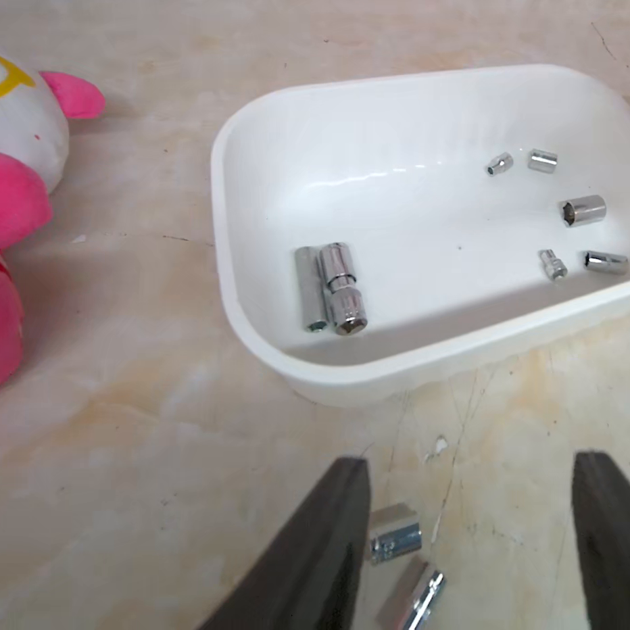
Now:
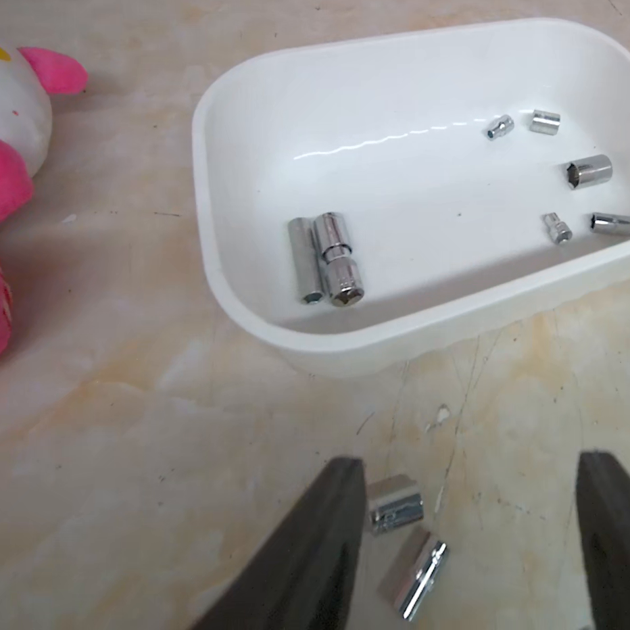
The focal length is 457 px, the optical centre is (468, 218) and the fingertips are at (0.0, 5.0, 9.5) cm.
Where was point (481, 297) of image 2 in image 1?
[482, 334]
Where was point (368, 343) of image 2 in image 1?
[370, 372]
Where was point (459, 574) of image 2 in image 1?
[455, 605]
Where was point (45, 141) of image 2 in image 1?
[62, 164]
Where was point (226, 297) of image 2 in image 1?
[241, 324]
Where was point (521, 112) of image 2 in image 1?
[520, 151]
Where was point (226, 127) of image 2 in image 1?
[243, 158]
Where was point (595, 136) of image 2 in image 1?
[590, 177]
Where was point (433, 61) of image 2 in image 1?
[439, 100]
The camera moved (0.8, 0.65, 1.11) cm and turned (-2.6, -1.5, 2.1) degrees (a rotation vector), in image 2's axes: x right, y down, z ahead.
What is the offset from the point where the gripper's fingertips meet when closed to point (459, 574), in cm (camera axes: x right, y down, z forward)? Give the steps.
Same point in image 1: (455, 605)
Lens distortion: small, but non-square pixels can throw off triangulation
Estimated depth ≈ 17.8 cm
Right of the camera ≈ -0.3 cm
Down from the camera ≈ 13.0 cm
Offset = (right, down, depth) - fingertips = (-0.3, 13.0, 17.8) - (0.0, 5.0, 9.5) = (-0.3, 8.0, 8.3) cm
Between the fingers? no
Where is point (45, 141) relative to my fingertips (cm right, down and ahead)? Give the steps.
Same point in image 1: (62, 164)
Lens distortion: small
With the camera's turn undone = (62, 164) rotated by (2.6, 1.5, -2.1) degrees = (79, 159)
Shift in x = 79 - 45 = 34 px
Pixels from centre = 79 - 468 = -389 px
Depth = (focal length × move right - pixels from centre × move ahead) / shift = (457 × 0.8 - (-389) × 1.11) / 34 = (365.6 - (-431.79)) / 34 = 797.39 / 34 = 23.5 cm
Right of the camera ≈ -21.8 cm
Down from the camera ≈ -3.7 cm
Offset = (right, down, depth) - fingertips = (-21.8, -3.7, 23.5) - (0.0, 5.0, 9.5) = (-21.8, -8.7, 14.0) cm
Between the fingers? no
